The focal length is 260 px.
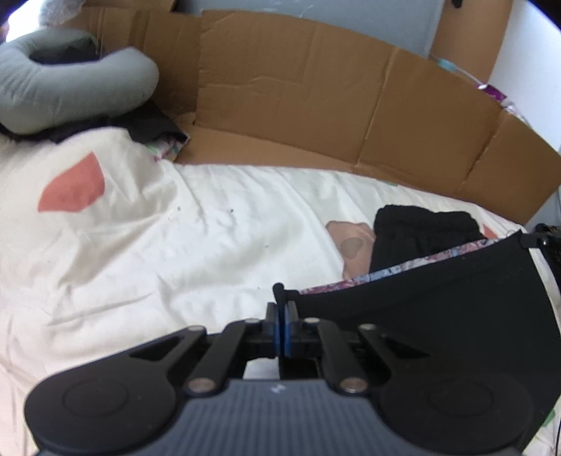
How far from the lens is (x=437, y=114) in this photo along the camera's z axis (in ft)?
1.037

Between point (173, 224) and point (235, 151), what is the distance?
179mm

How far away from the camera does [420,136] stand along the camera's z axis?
35.0 cm

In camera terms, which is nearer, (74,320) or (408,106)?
(74,320)

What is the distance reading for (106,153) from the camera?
0.182 m

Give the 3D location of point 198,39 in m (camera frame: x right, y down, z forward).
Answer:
(-0.114, -0.273, 0.254)

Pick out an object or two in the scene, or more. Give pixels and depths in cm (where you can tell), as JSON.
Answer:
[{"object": "bedsheet", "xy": [182, 246], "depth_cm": 20.0}, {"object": "black garment", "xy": [438, 316]}]

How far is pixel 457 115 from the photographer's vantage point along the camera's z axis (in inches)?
12.29

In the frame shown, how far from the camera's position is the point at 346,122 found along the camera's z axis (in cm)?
33.3

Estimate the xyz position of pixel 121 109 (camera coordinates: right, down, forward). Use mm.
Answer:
(-180, -148, 217)

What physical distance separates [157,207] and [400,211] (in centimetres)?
23.6

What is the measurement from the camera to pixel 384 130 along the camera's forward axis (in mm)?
343

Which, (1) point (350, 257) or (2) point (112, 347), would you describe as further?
(1) point (350, 257)

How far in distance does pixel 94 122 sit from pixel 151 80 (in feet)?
0.300

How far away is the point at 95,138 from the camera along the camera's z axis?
0.590 ft

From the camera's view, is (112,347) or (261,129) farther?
(261,129)

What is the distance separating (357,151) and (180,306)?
329mm

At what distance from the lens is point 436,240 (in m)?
0.233
